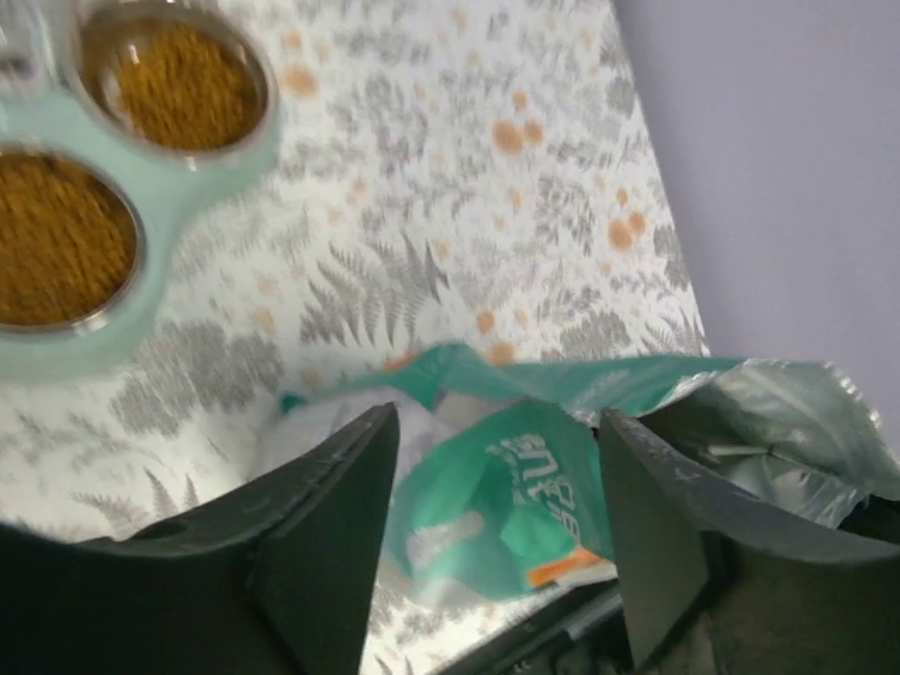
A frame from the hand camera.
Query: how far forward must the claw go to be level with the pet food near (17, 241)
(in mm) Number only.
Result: 205
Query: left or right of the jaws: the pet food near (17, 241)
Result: left
